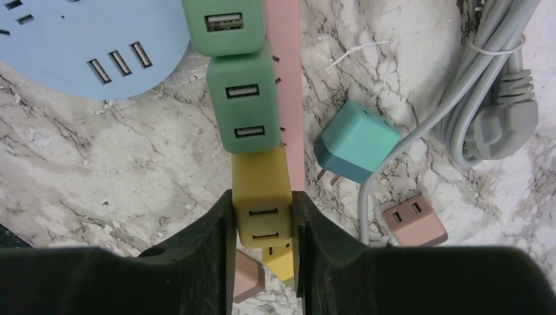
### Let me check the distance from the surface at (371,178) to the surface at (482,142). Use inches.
3 inches

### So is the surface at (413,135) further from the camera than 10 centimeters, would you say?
Yes

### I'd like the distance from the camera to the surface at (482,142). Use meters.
0.18 meters

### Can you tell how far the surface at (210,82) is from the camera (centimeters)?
11 centimeters

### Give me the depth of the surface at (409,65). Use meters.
0.18 meters

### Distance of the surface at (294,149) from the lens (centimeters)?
18 centimeters

